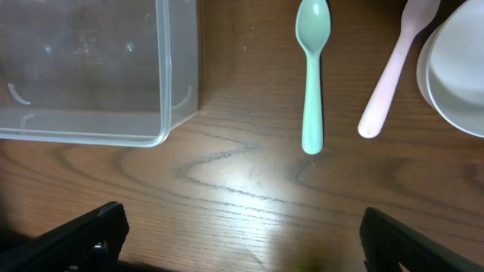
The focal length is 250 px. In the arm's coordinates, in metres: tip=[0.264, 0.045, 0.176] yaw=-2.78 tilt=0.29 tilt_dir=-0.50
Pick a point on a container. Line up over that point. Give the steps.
Container: at (100, 55)
Spot straight below the gripper: (272, 132)
Gap right in the picture ~ -0.213 m
Gap up in the picture ~ 0.087 m
Picture right, in the arm's axes = (cos(yaw), sin(yaw)) = (cos(-2.78), sin(-2.78)) = (-0.935, -0.354)
Picture up, in the arm's axes = (-sin(yaw), cos(yaw)) = (0.354, -0.935)
Move = gap right * picture right + gap up * picture up = -0.213 * (-0.935, -0.354) + 0.087 * (0.354, -0.935) = (0.230, -0.006) m
New position = tip + move = (0.264, 0.045) + (0.230, -0.006) = (0.494, 0.039) m
Distance to move = sqrt(0.230**2 + (-0.006)**2) = 0.230 m
Lined up already (within 0.02 m)? 0.230 >= 0.02, so no
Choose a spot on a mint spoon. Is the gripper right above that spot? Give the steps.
Mint spoon: at (313, 21)
Spot straight below the gripper: (272, 132)
Gap right in the picture ~ 0.036 m
Gap up in the picture ~ 0.112 m
Picture right, in the arm's axes = (cos(yaw), sin(yaw)) = (cos(-2.78), sin(-2.78)) = (-0.935, -0.354)
Picture up, in the arm's axes = (-sin(yaw), cos(yaw)) = (0.354, -0.935)
Move = gap right * picture right + gap up * picture up = 0.036 * (-0.935, -0.354) + 0.112 * (0.354, -0.935) = (0.006, -0.117) m
New position = tip + move = (0.264, 0.045) + (0.006, -0.117) = (0.270, -0.072) m
Distance to move = sqrt(0.006**2 + (-0.117)**2) = 0.117 m
Lined up (within 0.02 m)? 0.117 >= 0.02, so no
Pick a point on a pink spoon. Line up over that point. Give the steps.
Pink spoon: at (373, 120)
Spot straight below the gripper: (272, 132)
Gap right in the picture ~ 0.101 m
Gap up in the picture ~ 0.018 m
Picture right, in the arm's axes = (cos(yaw), sin(yaw)) = (cos(-2.78), sin(-2.78)) = (-0.935, -0.354)
Picture up, in the arm's axes = (-sin(yaw), cos(yaw)) = (0.354, -0.935)
Move = gap right * picture right + gap up * picture up = 0.101 * (-0.935, -0.354) + 0.018 * (0.354, -0.935) = (-0.088, -0.053) m
New position = tip + move = (0.264, 0.045) + (-0.088, -0.053) = (0.176, -0.008) m
Distance to move = sqrt((-0.088)**2 + (-0.053)**2) = 0.103 m
Lined up already (within 0.02 m)? 0.103 >= 0.02, so no
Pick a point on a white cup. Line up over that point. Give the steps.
White cup: at (451, 59)
Spot straight below the gripper: (272, 132)
Gap right in the picture ~ 0.161 m
Gap up in the picture ~ 0.076 m
Picture right, in the arm's axes = (cos(yaw), sin(yaw)) = (cos(-2.78), sin(-2.78)) = (-0.935, -0.354)
Picture up, in the arm's axes = (-sin(yaw), cos(yaw)) = (0.354, -0.935)
Move = gap right * picture right + gap up * picture up = 0.161 * (-0.935, -0.354) + 0.076 * (0.354, -0.935) = (-0.124, -0.128) m
New position = tip + move = (0.264, 0.045) + (-0.124, -0.128) = (0.140, -0.083) m
Distance to move = sqrt((-0.124)**2 + (-0.128)**2) = 0.178 m
Lined up already (within 0.02 m)? 0.178 >= 0.02, so no
